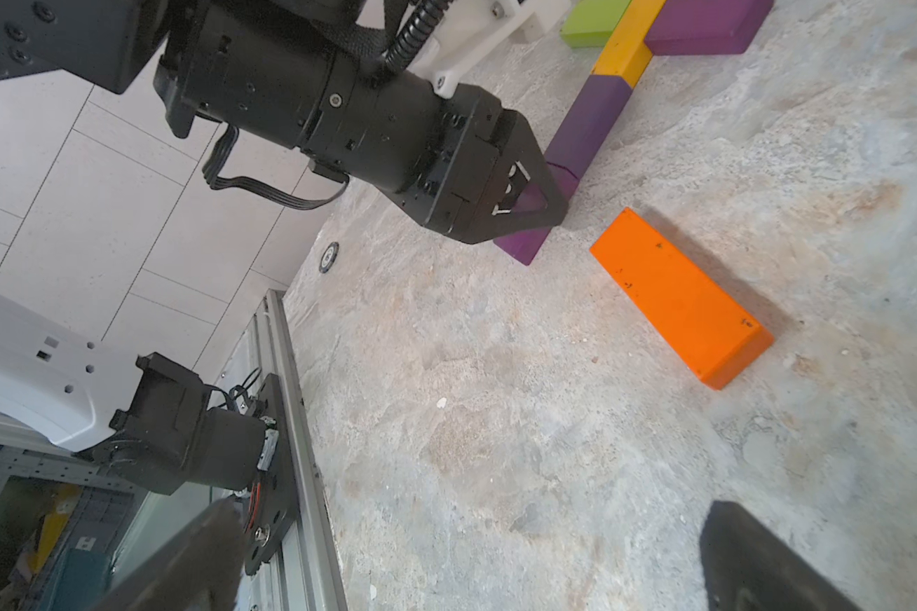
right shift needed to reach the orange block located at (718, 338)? yep
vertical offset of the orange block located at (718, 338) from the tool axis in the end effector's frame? down by 2.1 cm
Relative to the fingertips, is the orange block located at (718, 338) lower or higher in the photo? higher
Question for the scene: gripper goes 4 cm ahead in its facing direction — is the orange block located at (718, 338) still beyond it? yep
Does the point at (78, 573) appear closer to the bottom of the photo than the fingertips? yep
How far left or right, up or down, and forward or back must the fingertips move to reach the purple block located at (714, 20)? right by 12.6 cm, up by 7.8 cm, forward by 21.2 cm
